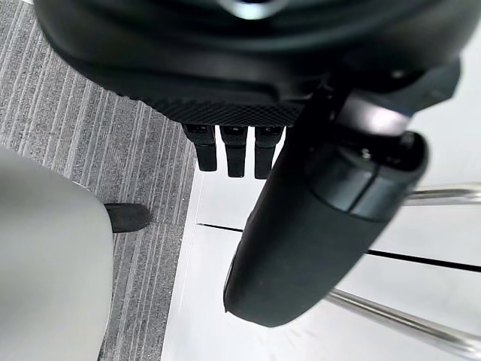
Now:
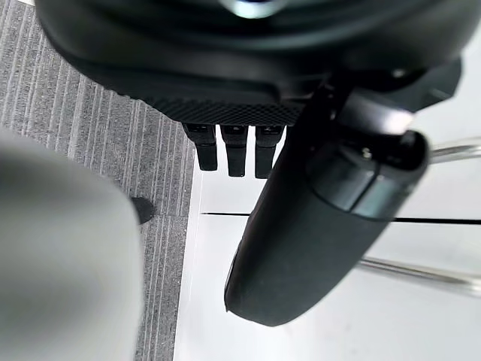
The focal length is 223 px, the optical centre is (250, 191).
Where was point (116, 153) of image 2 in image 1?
[116, 158]
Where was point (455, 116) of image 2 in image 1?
[455, 156]
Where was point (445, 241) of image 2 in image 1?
[440, 287]
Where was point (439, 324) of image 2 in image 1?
out of view
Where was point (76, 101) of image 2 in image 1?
[80, 105]
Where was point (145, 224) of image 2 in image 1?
[140, 231]
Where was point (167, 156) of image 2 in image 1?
[168, 163]
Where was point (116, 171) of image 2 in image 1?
[115, 176]
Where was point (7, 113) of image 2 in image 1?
[10, 113]
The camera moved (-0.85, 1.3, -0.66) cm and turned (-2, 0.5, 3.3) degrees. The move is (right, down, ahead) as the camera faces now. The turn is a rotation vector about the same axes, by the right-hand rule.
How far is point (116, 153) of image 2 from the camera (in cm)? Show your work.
Same point in image 1: (116, 158)
Lens distortion: small
Without the rotation = (116, 158) rotated by (2, -0.5, -3.3) degrees = (111, 158)
Shift in x = 111 - 116 = -5 px, too small to triangulate
Depth by eye ≈ 57.2 cm
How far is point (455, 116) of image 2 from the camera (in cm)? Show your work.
Same point in image 1: (455, 156)
Lens distortion: small
Without the rotation = (455, 156) rotated by (2, -0.5, -3.3) degrees = (450, 137)
Shift in y = 137 - 116 = 21 px
Pixels from centre = 137 - 191 = -54 px
Depth = (focal length × move down - pixels from centre × move ahead) / shift = (223 × 1.3 - (-54) × (-0.66)) / 21 = (289.9 - 35.64) / 21 = 254.26 / 21 = 12.1 cm
